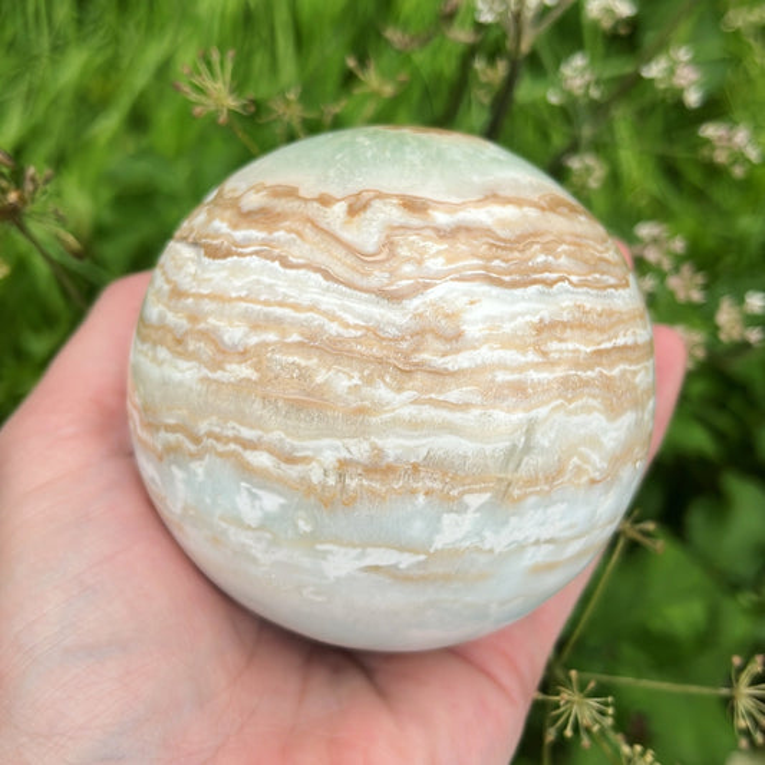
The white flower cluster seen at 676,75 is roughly 1.7 cm across.
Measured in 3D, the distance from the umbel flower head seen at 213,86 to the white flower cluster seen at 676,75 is 13.2 cm.
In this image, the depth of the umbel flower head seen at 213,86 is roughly 27.1 cm.
